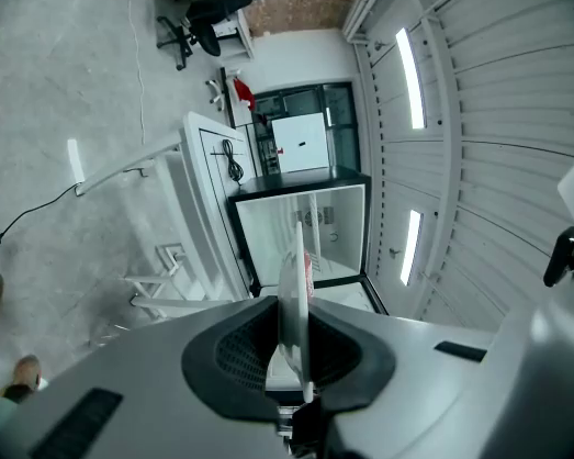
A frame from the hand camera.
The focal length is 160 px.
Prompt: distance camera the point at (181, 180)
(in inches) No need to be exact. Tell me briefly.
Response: The point at (181, 180) has a depth from the camera of 23 in.

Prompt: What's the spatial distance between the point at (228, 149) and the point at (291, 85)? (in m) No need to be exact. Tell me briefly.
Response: The distance from the point at (228, 149) to the point at (291, 85) is 3.22 m.

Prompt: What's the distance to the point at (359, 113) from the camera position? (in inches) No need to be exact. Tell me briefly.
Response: The camera sees the point at (359, 113) at a depth of 110 in.

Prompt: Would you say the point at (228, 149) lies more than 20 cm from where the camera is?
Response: Yes.

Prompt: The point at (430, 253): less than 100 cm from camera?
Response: No.

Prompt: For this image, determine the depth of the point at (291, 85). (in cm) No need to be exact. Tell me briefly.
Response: The camera sees the point at (291, 85) at a depth of 256 cm.

